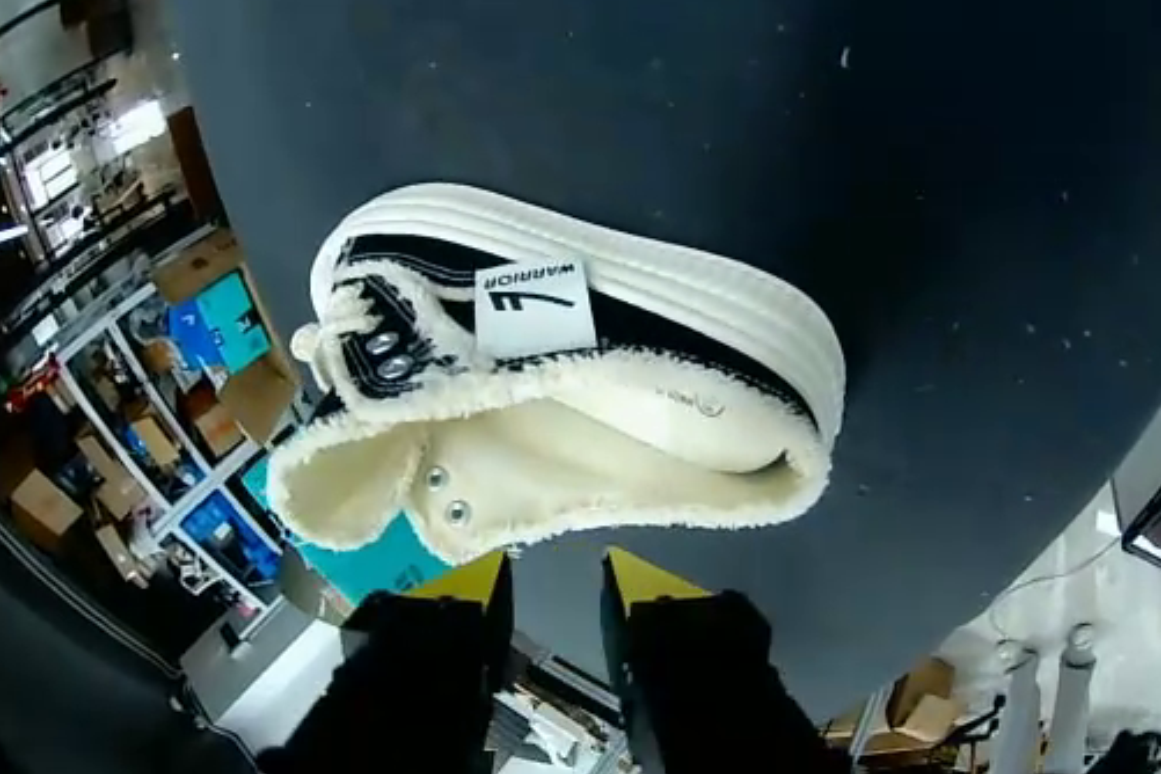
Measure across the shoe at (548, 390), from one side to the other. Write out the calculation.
Actual size ≈ 12.9 cm
Opposite edges: (515, 199), (574, 532)
Apparent size = √((574 − 515)² + (532 − 199)²) = 338 px
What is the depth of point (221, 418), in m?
2.31
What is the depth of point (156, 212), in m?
1.85
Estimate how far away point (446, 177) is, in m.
0.20
